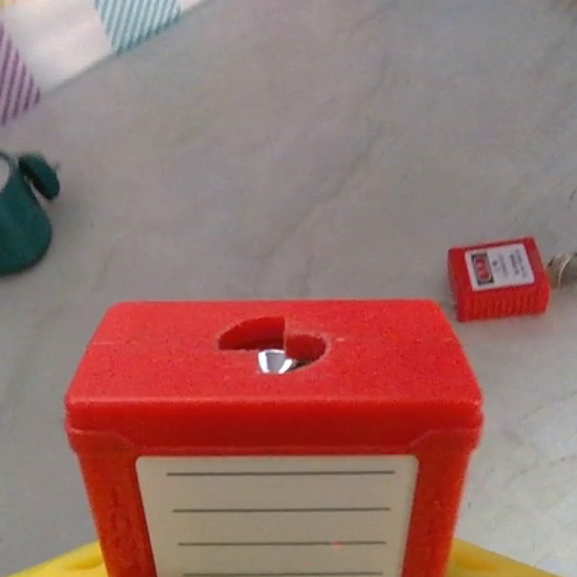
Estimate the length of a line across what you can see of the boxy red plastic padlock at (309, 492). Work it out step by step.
True size ≈ 3.6 cm
Opposite edges: (88, 492), (461, 492)
Apparent size = 461 - 88 = 373 px
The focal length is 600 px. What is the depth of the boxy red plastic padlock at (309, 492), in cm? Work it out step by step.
Depth = focal length × true size / apparent size = 600 × 3.6 / 373 = 5.8 cm
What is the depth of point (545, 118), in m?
0.404
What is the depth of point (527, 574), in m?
0.076
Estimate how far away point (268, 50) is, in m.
0.540
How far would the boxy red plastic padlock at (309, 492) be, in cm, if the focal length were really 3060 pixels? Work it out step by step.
Depth = focal length × true size / apparent size = 3060 × 3.6 / 373 = 29.5 cm
